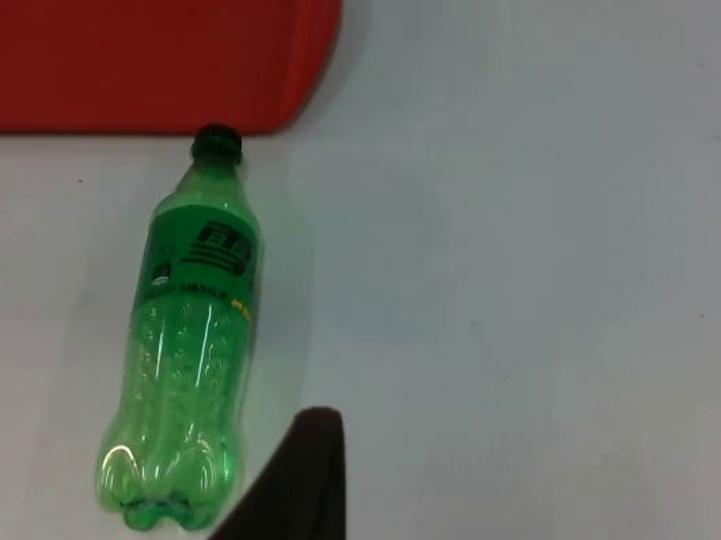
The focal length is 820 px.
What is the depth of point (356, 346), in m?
0.46
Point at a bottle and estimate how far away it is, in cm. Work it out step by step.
Pixel: (169, 459)
Opposite edges: (132, 317), (250, 343)
Span in pixels = sqrt((250 - 132)^2 + (343 - 317)^2) = 121 px
Physical span ≈ 6.0 cm
Distance = focal length * physical span / span in pixels = 820 * 6.0 / 121 = 40.7 cm
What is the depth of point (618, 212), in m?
0.52
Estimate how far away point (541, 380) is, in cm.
44.4
